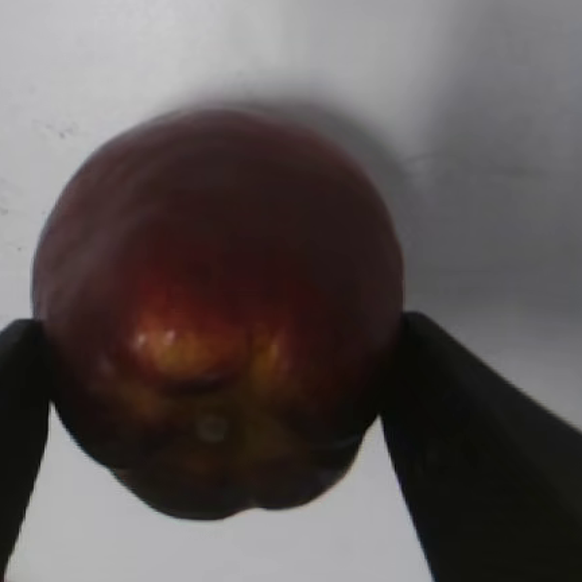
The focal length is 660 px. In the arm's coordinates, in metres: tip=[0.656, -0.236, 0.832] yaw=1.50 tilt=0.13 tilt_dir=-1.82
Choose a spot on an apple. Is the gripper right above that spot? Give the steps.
Apple: pixel (217, 301)
Spot straight below the gripper: (220, 372)
Gap right in the image ≈ 0.001 m
Gap up in the image ≈ 0.024 m
Image right, in the arm's axes = (cos(yaw), sin(yaw)) = (cos(1.50), sin(1.50)) = (0.071, 0.997)
Image up, in the arm's axes = (-sin(yaw), cos(yaw)) = (-0.997, 0.071)
Move = gap right · image right + gap up · image up = 0.001 · (0.071, 0.997) + 0.024 · (-0.997, 0.071) = (-0.024, 0.003) m
New position = tip + move = (0.656, -0.236) + (-0.024, 0.003) = (0.632, -0.233) m
Distance to move = √((-0.024)² + 0.003²) = 0.024 m
Lined up (within 0.02 m)? 0.024 ≥ 0.02, so no
